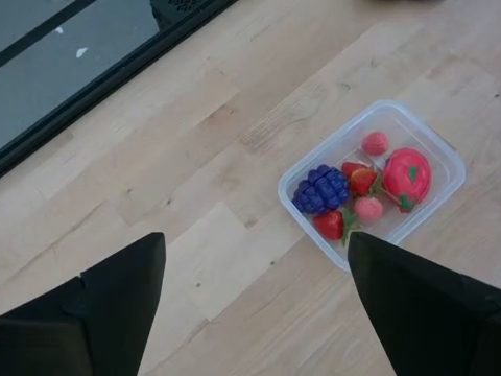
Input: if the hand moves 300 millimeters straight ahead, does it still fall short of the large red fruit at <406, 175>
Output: Nope
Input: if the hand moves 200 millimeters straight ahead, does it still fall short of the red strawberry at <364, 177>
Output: Yep
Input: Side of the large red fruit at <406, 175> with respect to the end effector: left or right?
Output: Right
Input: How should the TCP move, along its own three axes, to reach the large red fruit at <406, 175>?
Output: 17.1 centimeters to the right; 4.8 centimeters down; 23.4 centimeters forward
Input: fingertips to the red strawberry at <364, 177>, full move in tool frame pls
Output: 13.0 centimeters to the right; 5.1 centimeters down; 24.0 centimeters forward
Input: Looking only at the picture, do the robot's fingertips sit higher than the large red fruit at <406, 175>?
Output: Nope
